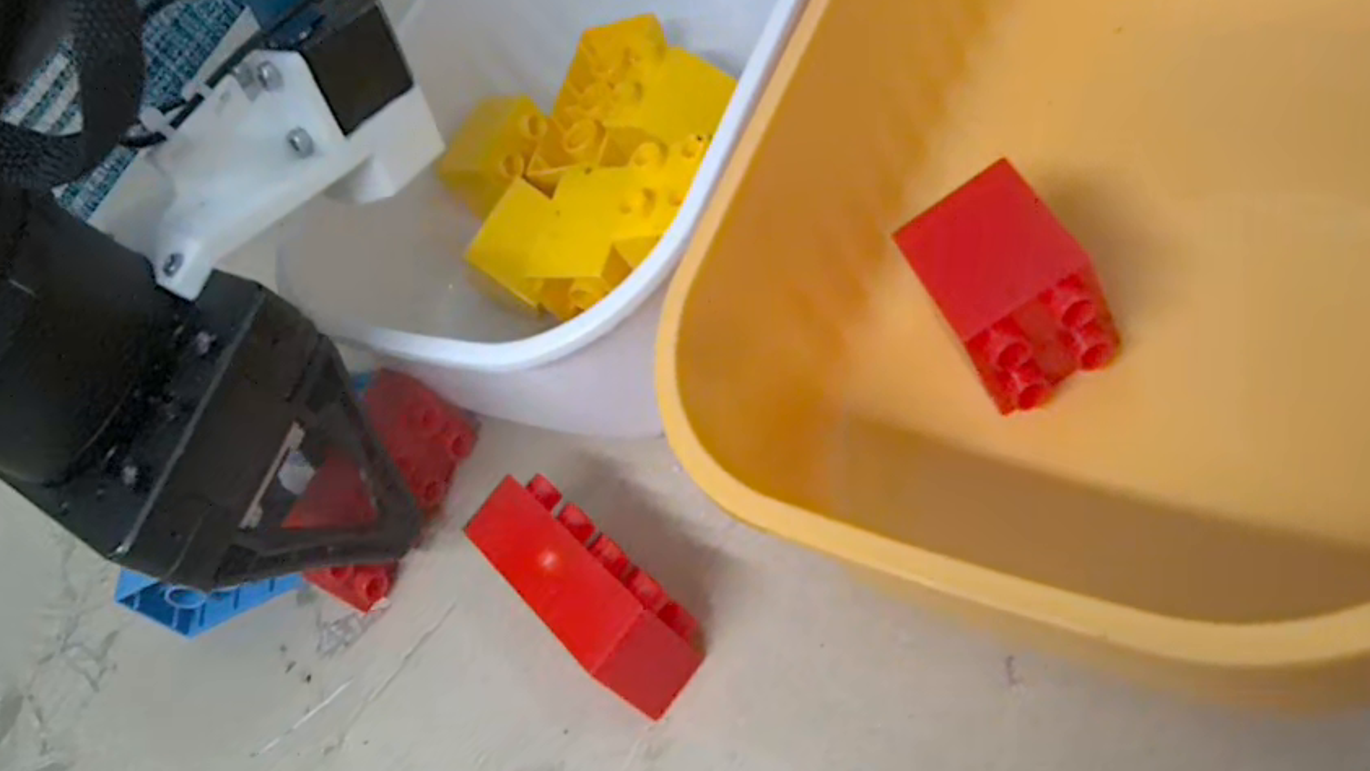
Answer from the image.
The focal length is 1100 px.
Suppose the red lego at pixel <1009, 277> got nudged directly away from the yellow lego at pixel <488, 155>. Would it move to the left or right in the image?
a: left b: right
b
Were the yellow lego at pixel <488, 155> swapped with the red lego at pixel <1009, 277>, would the yellow lego at pixel <488, 155> move toward the left side of the frame?
a: yes b: no
b
Ranking the objects by how close they appear to the image's bottom edge, closest first, does the red lego at pixel <1009, 277> rank above the yellow lego at pixel <488, 155>?
a: no b: yes
b
